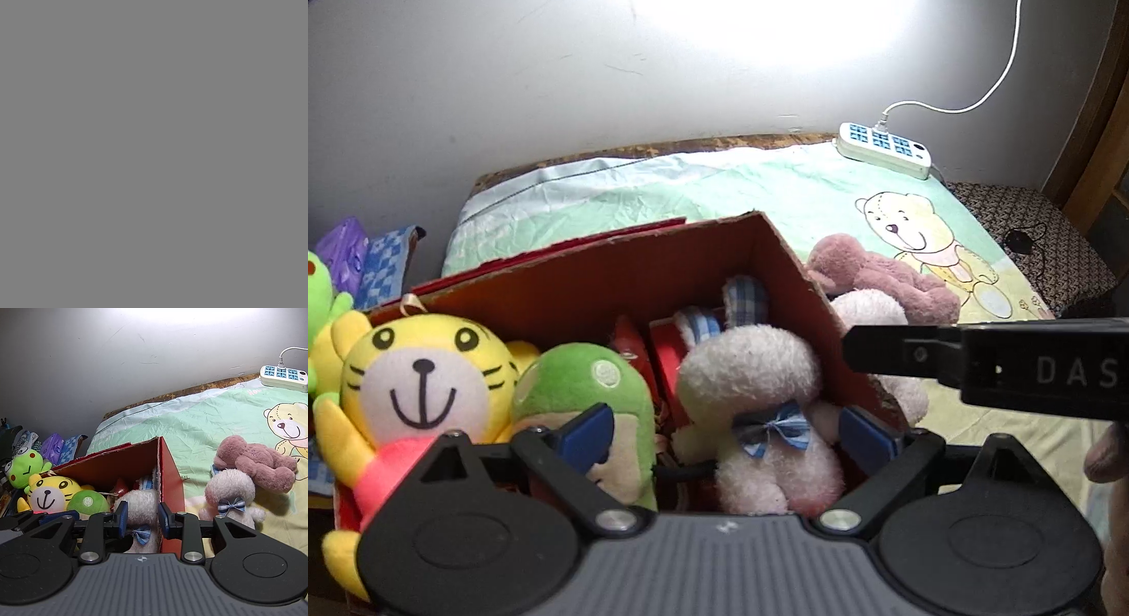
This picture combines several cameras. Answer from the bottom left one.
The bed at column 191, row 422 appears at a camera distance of 453 mm.
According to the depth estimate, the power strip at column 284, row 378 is 380 mm from the camera.
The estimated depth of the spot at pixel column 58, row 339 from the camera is 450 mm.
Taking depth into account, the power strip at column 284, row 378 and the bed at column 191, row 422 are 342 mm apart.
